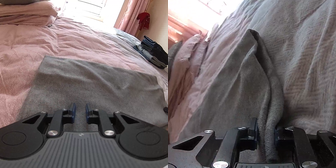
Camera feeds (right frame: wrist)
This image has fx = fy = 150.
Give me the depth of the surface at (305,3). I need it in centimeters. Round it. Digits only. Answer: 18
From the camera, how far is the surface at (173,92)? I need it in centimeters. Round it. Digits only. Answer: 97
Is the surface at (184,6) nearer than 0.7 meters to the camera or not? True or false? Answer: False.
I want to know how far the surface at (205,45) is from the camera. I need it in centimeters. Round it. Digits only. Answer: 110
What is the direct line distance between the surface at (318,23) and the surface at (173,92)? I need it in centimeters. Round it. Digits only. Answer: 105
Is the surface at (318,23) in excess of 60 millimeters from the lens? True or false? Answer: True.
